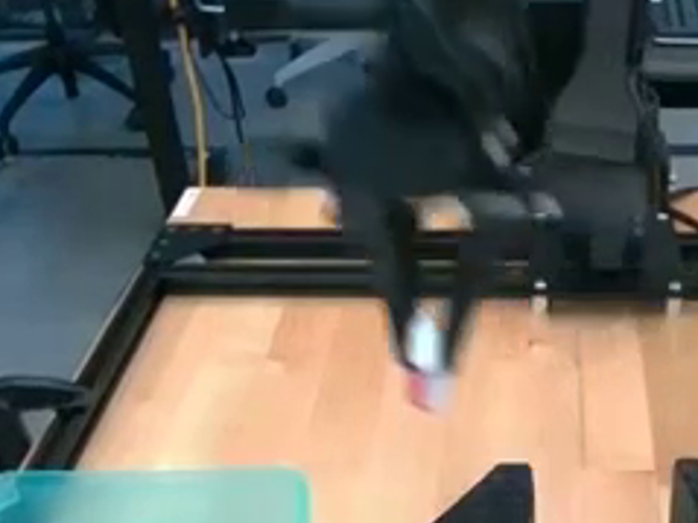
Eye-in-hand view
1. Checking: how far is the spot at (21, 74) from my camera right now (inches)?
That's 138.6 in.
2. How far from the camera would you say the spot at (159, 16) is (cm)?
It's 225.2 cm away.
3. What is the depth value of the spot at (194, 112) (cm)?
It's 269.0 cm away.
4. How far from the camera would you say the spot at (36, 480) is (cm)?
Maybe 56.0 cm.
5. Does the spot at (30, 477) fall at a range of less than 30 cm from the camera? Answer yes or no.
no
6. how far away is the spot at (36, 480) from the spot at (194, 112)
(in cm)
approx 220.5 cm
